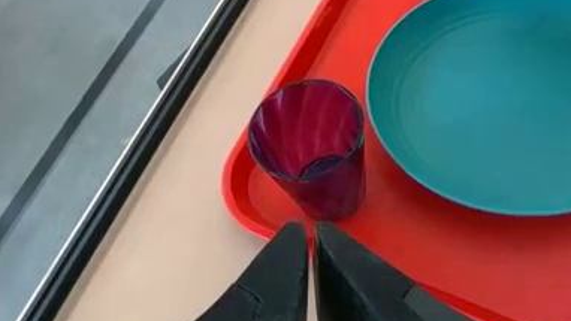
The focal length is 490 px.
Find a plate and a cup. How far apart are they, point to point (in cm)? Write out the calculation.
Plate: at (532, 84), depth: about 42.8 cm
Cup: at (307, 126), depth: about 40.4 cm
Gap in the image plane: about 20.7 cm
Depth gap = 42.8 - 40.4 = 2.4 cm
Distance = sqrt(gap in the image plane^2 + depth gap^2) = sqrt(20.7^2 + 2.4^2) = 20.8 cm
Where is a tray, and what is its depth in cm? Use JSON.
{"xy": [546, 275], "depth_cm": 36.1}
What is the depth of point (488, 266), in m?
0.376
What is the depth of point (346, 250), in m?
0.089
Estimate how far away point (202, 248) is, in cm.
47.2
